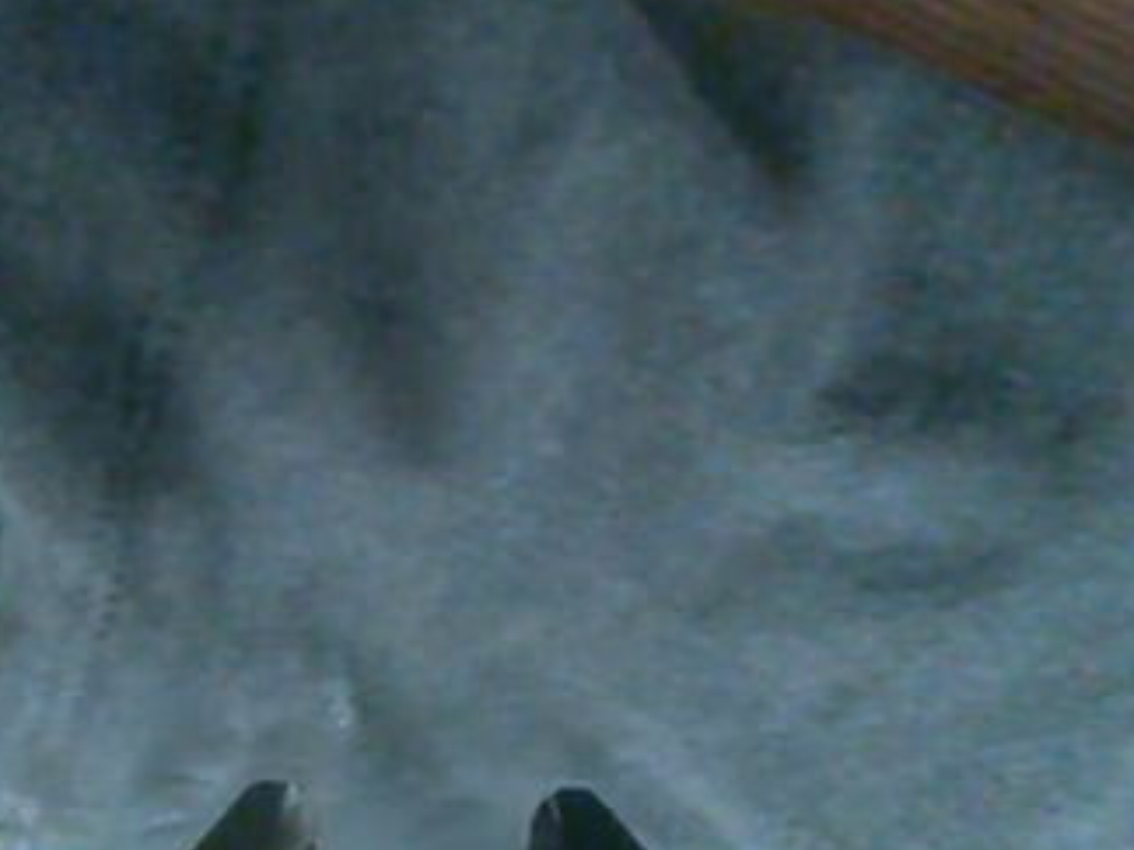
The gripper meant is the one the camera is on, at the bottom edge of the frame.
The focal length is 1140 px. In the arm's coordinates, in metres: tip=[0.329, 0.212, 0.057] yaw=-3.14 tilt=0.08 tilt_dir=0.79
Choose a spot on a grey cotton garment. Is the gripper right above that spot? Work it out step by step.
Grey cotton garment: at (327, 348)
Where the gripper would land: (441, 471)
Gap right in the image ≈ -0.015 m
Gap up in the image ≈ 0.017 m
Image right, in the arm's axes = (cos(yaw), sin(yaw)) = (cos(-3.14), sin(-3.14)) = (-1.000, -0.002)
Image up, in the arm's axes = (-sin(yaw), cos(yaw)) = (0.002, -1.000)
Move = gap right · image right + gap up · image up = -0.015 · (-1.000, -0.002) + 0.017 · (0.002, -1.000) = (0.015, -0.017) m
New position = tip + move = (0.329, 0.212) + (0.015, -0.017) = (0.344, 0.195) m
Length of the move = √(0.015² + (-0.017)²) = 0.023 m
Lined up (within 0.02 m)? 0.023 ≥ 0.02, so no
